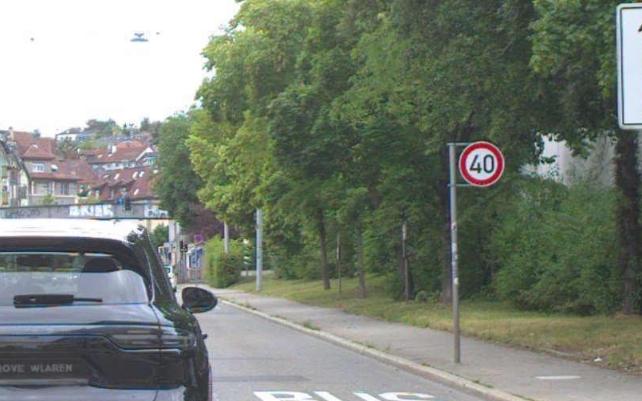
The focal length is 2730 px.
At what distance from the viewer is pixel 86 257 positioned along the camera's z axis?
43.7ft

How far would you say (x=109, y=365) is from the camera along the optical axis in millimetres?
13140

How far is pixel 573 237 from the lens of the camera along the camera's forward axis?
56901 millimetres

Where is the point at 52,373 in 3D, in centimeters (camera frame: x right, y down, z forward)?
(-130, 83, 1319)

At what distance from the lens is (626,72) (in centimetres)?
3277

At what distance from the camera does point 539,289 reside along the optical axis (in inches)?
2294

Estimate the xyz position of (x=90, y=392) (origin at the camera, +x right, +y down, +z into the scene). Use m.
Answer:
(-1.11, 0.92, 13.11)

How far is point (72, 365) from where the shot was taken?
516 inches

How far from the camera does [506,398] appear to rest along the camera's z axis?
29939 mm

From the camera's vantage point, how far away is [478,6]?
136ft

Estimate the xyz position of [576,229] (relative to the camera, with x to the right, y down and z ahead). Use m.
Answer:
(4.99, 0.56, 53.99)

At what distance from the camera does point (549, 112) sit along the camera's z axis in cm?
4403
